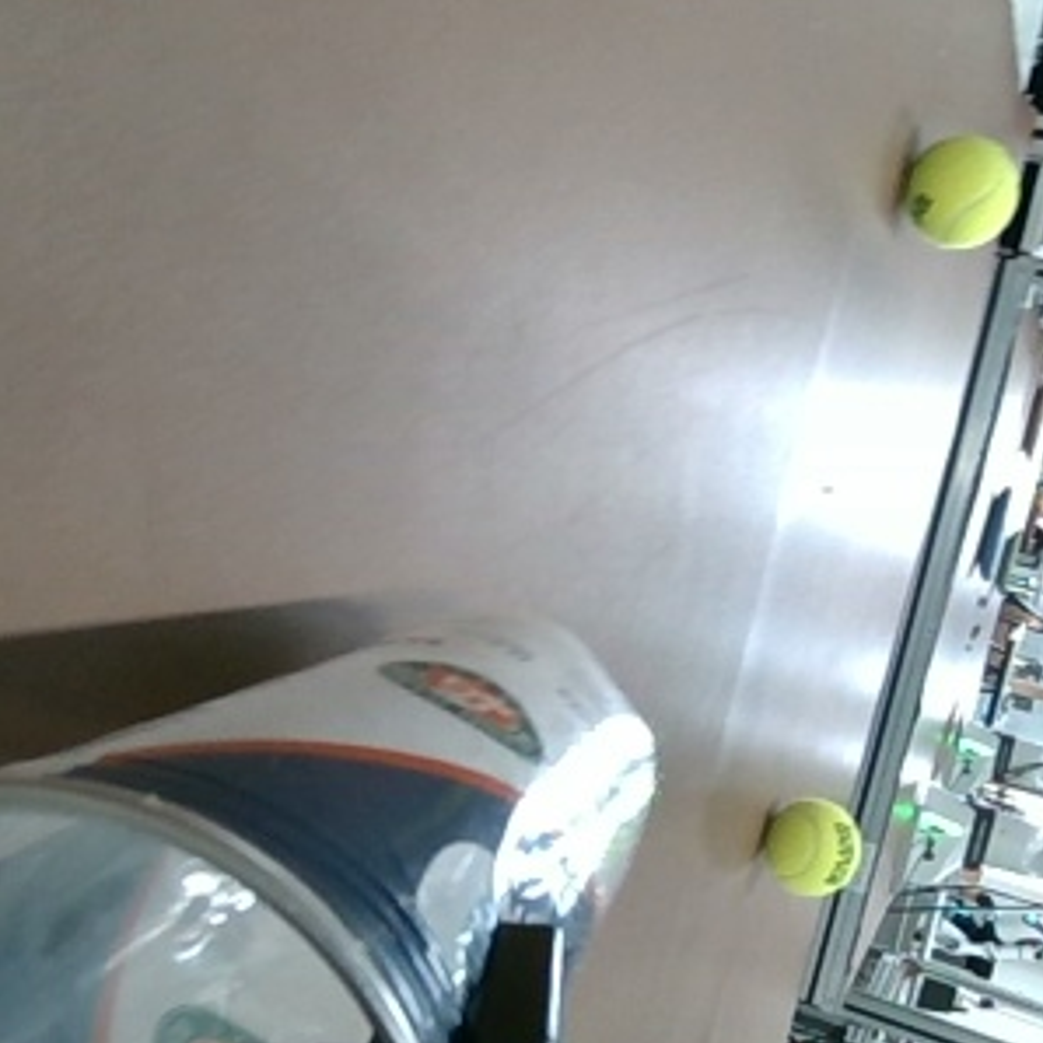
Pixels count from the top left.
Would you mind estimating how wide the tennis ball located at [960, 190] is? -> 6.6 cm.
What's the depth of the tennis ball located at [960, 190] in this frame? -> 81.1 cm.
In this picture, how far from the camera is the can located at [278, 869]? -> 13.1 cm.
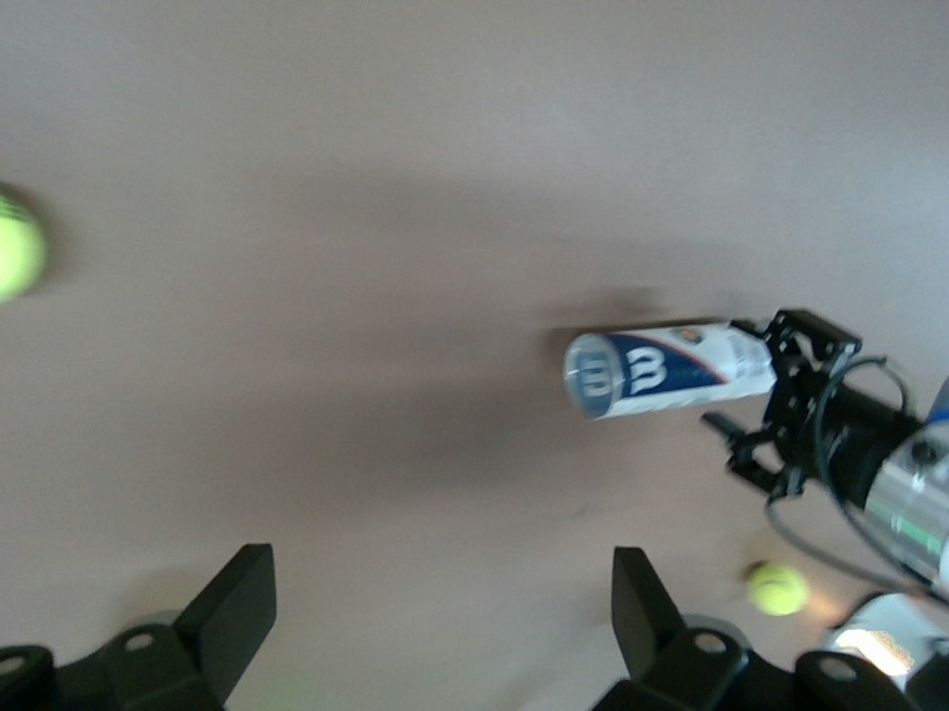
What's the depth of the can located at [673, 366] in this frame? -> 46.4 cm.
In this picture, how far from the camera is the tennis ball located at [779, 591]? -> 76.8 cm.
